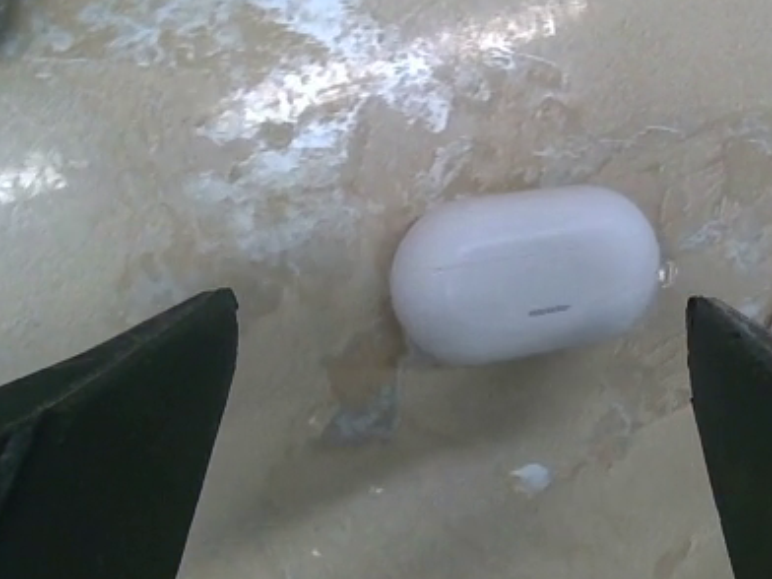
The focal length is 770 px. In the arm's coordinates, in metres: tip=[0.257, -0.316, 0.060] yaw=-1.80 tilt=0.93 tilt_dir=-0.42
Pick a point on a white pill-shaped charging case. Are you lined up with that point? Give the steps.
White pill-shaped charging case: pixel (509, 276)
Where the gripper would land if lowered straight down: (434, 301)
Offset right in the picture ≈ 0.017 m
Offset up in the picture ≈ 0.005 m
Picture right, in the arm's axes = (cos(yaw), sin(yaw)) = (cos(-1.80), sin(-1.80)) = (-0.227, -0.974)
Picture up, in the arm's axes = (-sin(yaw), cos(yaw)) = (0.974, -0.227)
Move = offset right · picture right + offset up · picture up = 0.017 · (-0.227, -0.974) + 0.005 · (0.974, -0.227) = (0.001, -0.018) m
New position = tip + move = (0.257, -0.316) + (0.001, -0.018) = (0.258, -0.334) m
Distance to move = √(0.001² + (-0.018)²) = 0.018 m
Lined up (within 0.02 m)? 0.018 < 0.02, so yes
